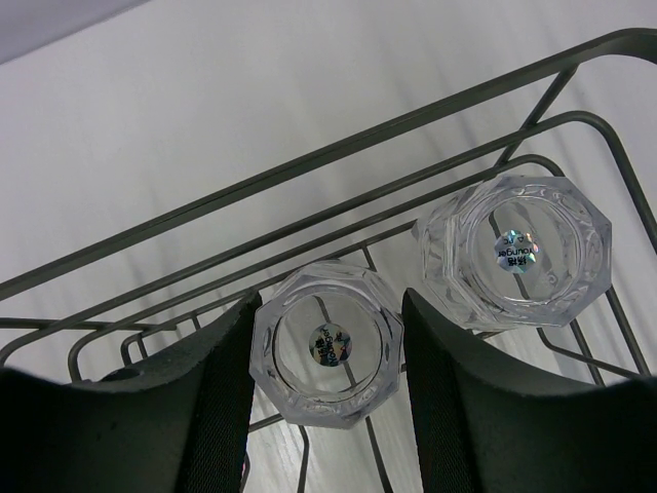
Give the 3D distance separating point 633,199 and point 172,130. Measure in inches. Leave out the unit.
8.7
What distance is point 517,285 from the camera at in inches? Leave out the unit.
4.8
Please compare point 266,95 and point 112,467 and say which is nearer to the camera.
point 112,467
What's the distance to point 633,199 from the camera position in inches? Leave out the unit.
5.3
Depth reading at point 127,191 in inches? Leave out the unit.
9.0
In three-dimensional space, how far apart are point 112,467 and point 517,285 in inches? Leave out the unit.
4.4
